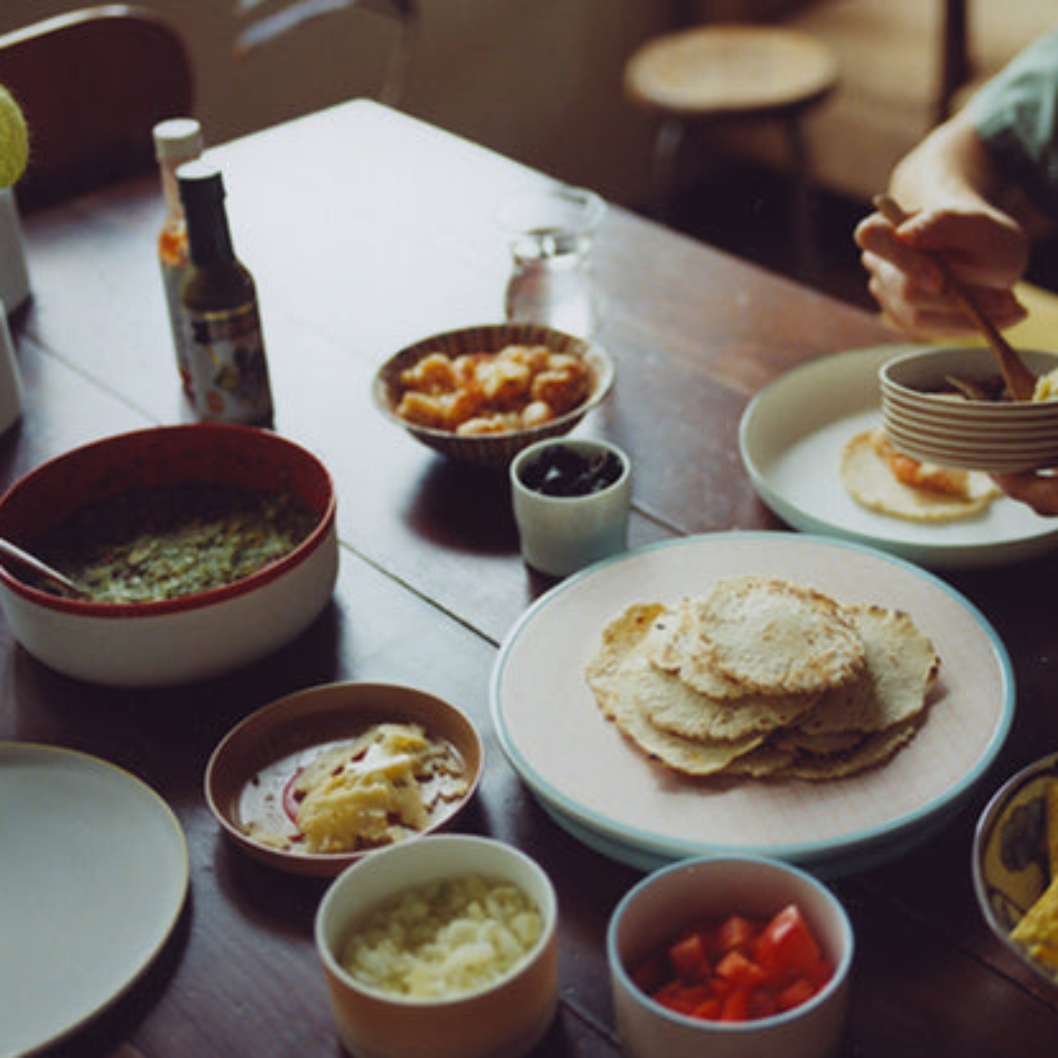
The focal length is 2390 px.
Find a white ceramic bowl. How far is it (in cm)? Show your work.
Position in the image: (182, 618)
Edges: (1, 595), (335, 523)
Span in the image = sqrt((335 - 1)^2 + (595 - 523)^2) = 342 px
Real span: about 18.3 cm
Distance = focal length * real span / span in the image = 2390 * 18.3 / 342 = 127.9 cm
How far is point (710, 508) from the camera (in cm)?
143.7
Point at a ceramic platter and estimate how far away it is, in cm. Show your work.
Position in the image: (745, 809)
Edges: (495, 712), (1010, 717)
Span in the image = sqrt((1010 - 495)^2 + (717 - 712)^2) = 515 px
Real span: about 25.9 cm
Distance = focal length * real span / span in the image = 2390 * 25.9 / 515 = 120.2 cm
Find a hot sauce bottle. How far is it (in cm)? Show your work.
Position in the image: (174, 228)
Edges: (174, 118), (187, 396)
Span in the image = sqrt((187 - 174)^2 + (396 - 118)^2) = 278 px
Real span: about 17.5 cm
Distance = focal length * real span / span in the image = 2390 * 17.5 / 278 = 150.4 cm
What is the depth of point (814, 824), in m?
1.16
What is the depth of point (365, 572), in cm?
139.2
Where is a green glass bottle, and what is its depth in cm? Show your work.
Position in the image: (220, 309)
Edges: (197, 161), (238, 421)
Span in the image = sqrt((238 - 197)^2 + (421 - 161)^2) = 263 px
Real span: about 16.2 cm
Distance = focal length * real span / span in the image = 2390 * 16.2 / 263 = 147.2 cm
